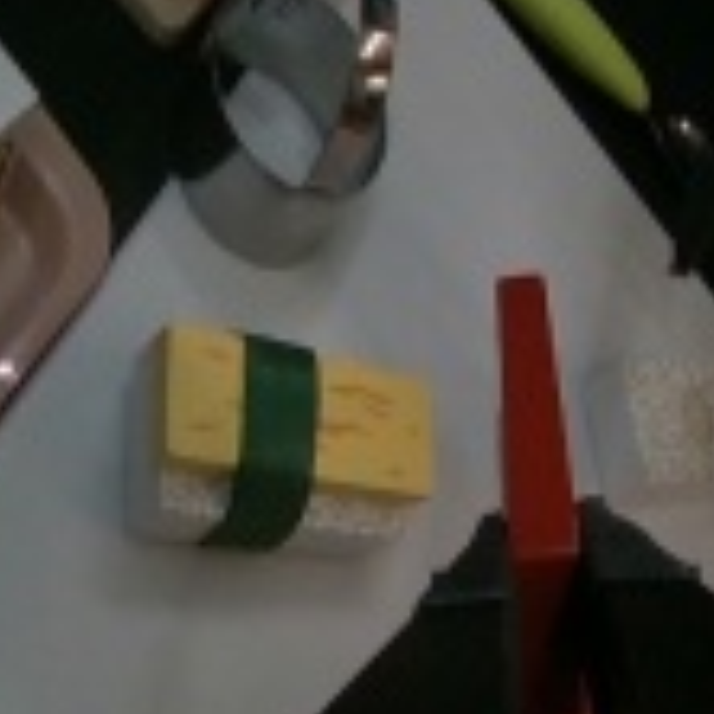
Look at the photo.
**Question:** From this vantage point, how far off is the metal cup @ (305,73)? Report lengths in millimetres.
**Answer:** roughly 337 millimetres

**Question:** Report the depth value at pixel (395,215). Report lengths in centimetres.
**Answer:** roughly 35.0 centimetres

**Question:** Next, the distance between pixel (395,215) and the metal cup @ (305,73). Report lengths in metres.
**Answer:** roughly 0.046 metres

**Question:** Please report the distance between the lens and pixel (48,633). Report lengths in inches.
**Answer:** roughly 9.9 inches

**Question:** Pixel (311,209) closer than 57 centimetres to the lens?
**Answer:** yes

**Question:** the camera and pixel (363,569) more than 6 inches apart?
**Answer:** yes

